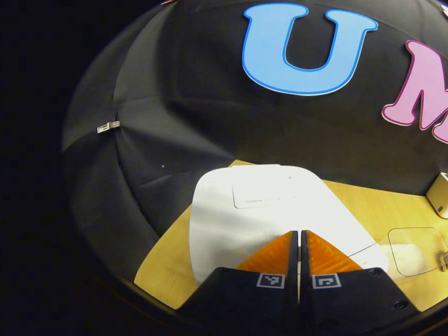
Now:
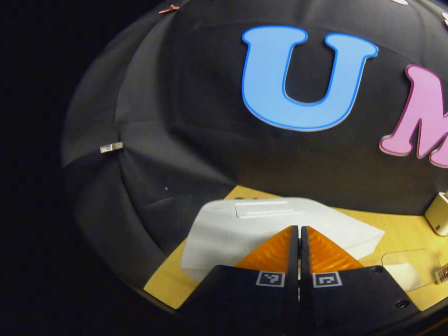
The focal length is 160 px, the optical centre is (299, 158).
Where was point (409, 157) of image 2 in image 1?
[412, 128]
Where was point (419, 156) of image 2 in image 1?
[422, 127]
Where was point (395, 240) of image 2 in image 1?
[399, 217]
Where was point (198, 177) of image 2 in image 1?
[196, 153]
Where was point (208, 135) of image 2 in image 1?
[207, 107]
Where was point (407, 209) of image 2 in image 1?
[409, 187]
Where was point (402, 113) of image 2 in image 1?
[404, 83]
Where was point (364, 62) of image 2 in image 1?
[364, 34]
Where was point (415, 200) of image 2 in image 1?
[416, 178]
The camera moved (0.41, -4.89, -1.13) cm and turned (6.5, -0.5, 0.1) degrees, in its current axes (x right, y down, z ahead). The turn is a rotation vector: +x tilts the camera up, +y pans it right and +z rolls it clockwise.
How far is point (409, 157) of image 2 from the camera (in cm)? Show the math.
Match in image 1: (412, 128)
Lens distortion: too large to triangulate
Depth ~ 41.2 cm
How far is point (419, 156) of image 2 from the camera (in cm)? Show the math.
Match in image 1: (422, 127)
Lens distortion: too large to triangulate
Depth ~ 40.2 cm
